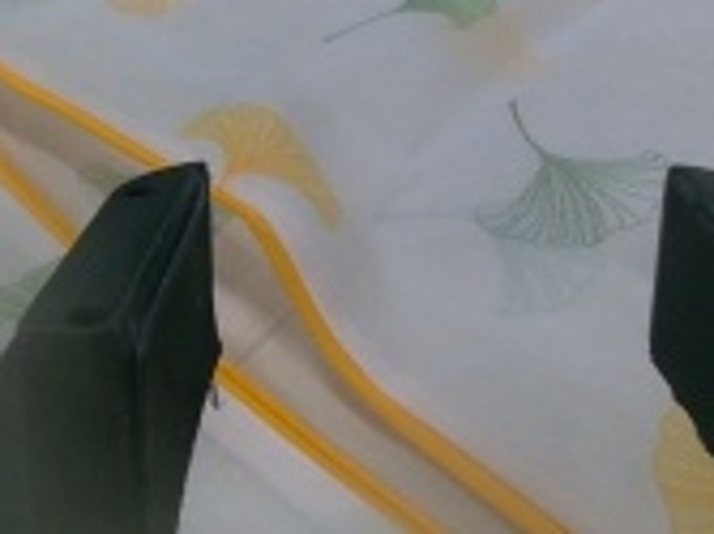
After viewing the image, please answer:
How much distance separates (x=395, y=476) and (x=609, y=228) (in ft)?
0.292

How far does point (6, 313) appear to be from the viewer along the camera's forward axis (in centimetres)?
24.6

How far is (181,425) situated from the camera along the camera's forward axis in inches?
3.44

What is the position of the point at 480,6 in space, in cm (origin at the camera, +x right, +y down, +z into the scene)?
(4.3, -9.1, 31.8)

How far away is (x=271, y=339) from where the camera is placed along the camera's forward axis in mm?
228

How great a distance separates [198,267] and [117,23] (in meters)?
0.268

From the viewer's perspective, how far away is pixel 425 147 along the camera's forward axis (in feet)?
0.889

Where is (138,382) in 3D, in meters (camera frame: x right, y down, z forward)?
(-0.017, 0.009, 0.074)

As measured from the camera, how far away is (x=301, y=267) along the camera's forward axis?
235mm

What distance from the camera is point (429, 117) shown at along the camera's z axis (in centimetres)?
28.0

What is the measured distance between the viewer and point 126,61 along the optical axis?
12.48 inches

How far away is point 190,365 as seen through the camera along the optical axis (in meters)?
0.089

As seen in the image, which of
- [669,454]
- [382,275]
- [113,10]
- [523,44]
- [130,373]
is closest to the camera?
[130,373]

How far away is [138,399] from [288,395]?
14.3 cm

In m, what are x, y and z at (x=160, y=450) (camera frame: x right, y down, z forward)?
(-0.017, 0.015, 0.080)

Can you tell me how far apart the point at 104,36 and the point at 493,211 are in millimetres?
165

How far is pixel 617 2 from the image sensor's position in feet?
1.015

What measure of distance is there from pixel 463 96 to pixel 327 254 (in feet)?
0.249

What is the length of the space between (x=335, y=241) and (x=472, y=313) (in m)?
0.043

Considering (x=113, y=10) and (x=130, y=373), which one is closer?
(x=130, y=373)

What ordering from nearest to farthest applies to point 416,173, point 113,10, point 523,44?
point 416,173, point 523,44, point 113,10

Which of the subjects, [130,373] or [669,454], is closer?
[130,373]

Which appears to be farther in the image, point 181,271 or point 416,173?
point 416,173
